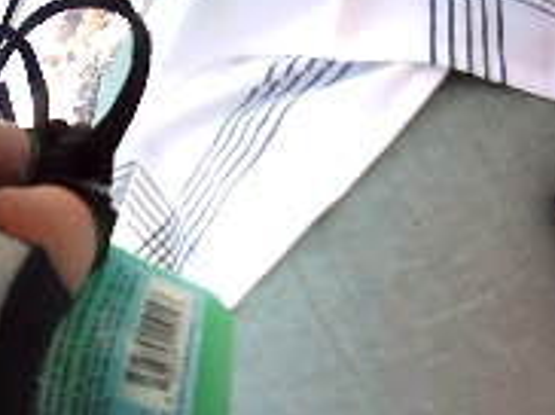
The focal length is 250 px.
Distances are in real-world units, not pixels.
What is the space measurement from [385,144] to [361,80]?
0.044 metres

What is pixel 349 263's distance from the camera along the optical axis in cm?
15.1

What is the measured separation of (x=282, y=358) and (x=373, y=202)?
137 mm

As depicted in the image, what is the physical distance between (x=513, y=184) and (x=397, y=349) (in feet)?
0.407

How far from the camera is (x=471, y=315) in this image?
0.108 meters

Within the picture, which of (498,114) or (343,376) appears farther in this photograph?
(343,376)

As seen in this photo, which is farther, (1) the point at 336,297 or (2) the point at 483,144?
(1) the point at 336,297

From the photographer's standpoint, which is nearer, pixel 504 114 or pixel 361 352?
pixel 504 114

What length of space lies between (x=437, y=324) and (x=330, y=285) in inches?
2.93

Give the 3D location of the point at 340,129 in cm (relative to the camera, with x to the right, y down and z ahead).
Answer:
(3.9, -4.9, 14.9)

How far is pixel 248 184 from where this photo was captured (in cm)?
18.8

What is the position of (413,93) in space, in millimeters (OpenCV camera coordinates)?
(80, -69, 124)

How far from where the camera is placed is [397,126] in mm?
131

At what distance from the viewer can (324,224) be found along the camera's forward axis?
161 mm

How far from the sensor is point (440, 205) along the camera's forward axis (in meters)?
0.123

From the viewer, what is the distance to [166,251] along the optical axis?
0.243 m

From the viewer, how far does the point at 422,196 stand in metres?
0.129

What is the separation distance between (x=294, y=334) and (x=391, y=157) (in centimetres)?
14.0

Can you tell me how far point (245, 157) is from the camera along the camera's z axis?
189mm

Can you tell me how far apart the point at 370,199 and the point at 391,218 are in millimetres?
17

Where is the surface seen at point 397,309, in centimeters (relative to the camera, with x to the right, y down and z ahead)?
(7.3, 6.3, 13.3)
